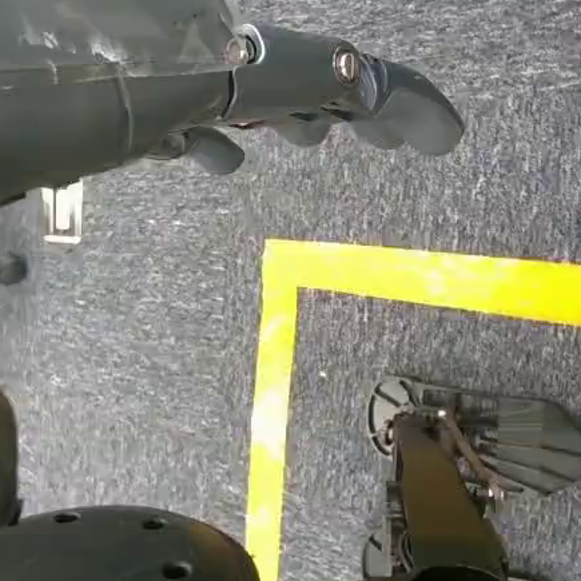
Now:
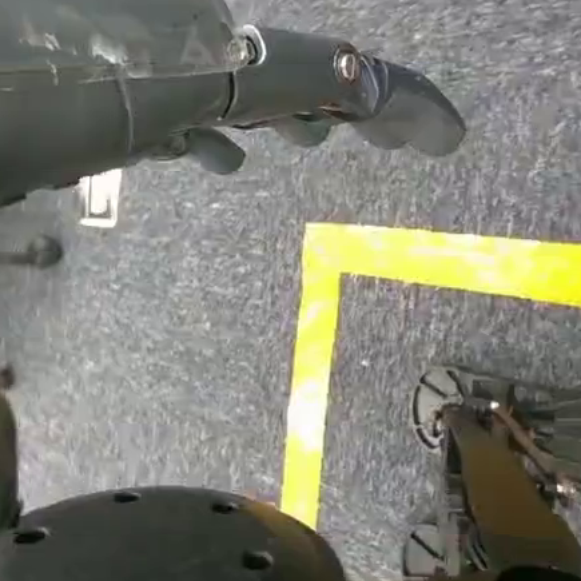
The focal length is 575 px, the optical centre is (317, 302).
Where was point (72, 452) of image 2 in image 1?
[41, 467]
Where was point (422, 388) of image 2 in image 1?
[377, 397]
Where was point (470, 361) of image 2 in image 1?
[421, 371]
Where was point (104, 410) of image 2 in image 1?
[72, 426]
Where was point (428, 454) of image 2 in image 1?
[383, 461]
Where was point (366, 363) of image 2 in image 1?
[324, 375]
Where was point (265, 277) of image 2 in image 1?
[226, 292]
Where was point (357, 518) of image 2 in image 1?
[319, 524]
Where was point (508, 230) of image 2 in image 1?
[453, 246]
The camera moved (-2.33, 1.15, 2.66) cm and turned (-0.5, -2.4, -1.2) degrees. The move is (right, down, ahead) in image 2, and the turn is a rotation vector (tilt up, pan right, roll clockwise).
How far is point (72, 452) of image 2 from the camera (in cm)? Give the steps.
Match in image 1: (41, 467)
Lens distortion: small
With the camera's turn undone = (41, 467) rotated by (0.5, 2.4, 1.2) degrees = (67, 453)
Disparity in x = 67 - 72 = -5 px, too small to triangulate
Estimated depth ≈ 111.3 cm
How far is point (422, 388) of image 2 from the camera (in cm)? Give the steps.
Match in image 1: (377, 397)
Lens distortion: small
With the camera's turn undone = (377, 397) rotated by (0.5, 2.4, 1.2) degrees = (399, 394)
Disparity in x = 399 - 422 = -23 px
Pixels from centre = 399 - 317 = 82 px
Depth = (focal length * move right - pixels from centre * move ahead) / disparity = (575 * (-2.33) - 82 * 2.66) / (-23) = (-1339.75 - 218.12) / (-23) = -1557.87 / (-23) = 67.7 cm
